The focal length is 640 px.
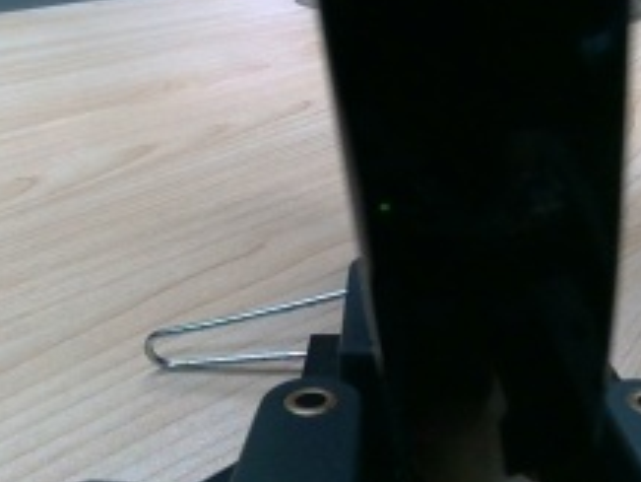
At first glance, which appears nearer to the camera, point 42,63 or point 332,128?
point 332,128

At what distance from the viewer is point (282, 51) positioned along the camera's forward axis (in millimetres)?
397

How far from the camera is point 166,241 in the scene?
0.232 metres

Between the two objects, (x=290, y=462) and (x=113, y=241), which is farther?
(x=113, y=241)

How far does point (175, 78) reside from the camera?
35.9cm

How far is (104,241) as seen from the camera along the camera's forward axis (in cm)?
23.2

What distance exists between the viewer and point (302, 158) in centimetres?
28.3

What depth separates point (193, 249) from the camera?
0.745 feet

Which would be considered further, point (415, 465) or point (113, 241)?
point (113, 241)

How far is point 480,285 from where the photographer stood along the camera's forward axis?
0.178 feet

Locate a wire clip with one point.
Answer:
(225, 341)

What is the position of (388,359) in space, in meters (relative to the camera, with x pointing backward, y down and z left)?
(-0.061, 0.011, -0.007)

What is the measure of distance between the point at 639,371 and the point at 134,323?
0.149 meters

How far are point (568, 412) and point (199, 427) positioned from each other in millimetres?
119

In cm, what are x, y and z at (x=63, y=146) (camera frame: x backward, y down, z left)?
(-29.2, -4.1, 11.1)

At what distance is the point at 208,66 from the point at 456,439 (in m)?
0.339

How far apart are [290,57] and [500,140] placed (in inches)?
14.01

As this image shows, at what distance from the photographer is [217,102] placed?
0.332 m
